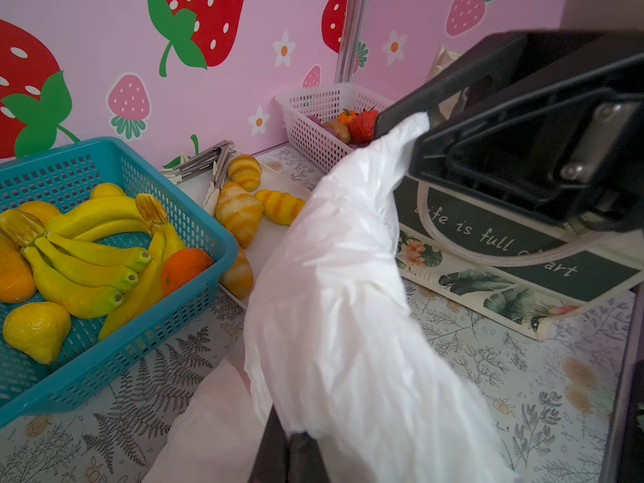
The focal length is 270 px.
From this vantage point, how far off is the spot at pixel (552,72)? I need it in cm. About 11.3 centimeters from the camera.
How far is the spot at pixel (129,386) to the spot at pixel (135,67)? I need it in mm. Just about 452 millimeters.
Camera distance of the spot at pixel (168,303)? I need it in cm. That's 24.3 centimeters.
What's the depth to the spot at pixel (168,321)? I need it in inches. The camera is 11.2 inches from the spot at pixel (168,321).
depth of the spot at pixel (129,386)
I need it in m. 0.277 meters or so.
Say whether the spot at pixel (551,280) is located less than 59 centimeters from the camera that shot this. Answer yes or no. yes
